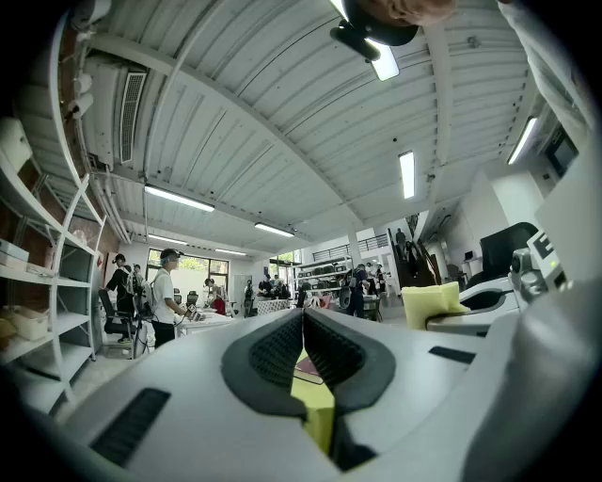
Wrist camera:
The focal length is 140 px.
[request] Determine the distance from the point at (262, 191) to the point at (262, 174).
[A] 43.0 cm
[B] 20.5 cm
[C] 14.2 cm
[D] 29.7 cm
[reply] [A] 43.0 cm
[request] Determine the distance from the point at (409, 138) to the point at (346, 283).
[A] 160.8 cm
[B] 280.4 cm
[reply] [B] 280.4 cm
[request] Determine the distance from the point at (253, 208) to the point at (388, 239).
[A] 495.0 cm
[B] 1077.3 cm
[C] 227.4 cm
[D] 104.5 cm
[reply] [A] 495.0 cm
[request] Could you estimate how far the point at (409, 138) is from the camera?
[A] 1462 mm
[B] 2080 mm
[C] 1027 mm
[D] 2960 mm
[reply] [A] 1462 mm
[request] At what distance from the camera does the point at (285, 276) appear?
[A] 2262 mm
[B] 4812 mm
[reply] [B] 4812 mm
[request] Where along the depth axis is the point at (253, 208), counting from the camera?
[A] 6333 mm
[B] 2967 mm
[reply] [B] 2967 mm
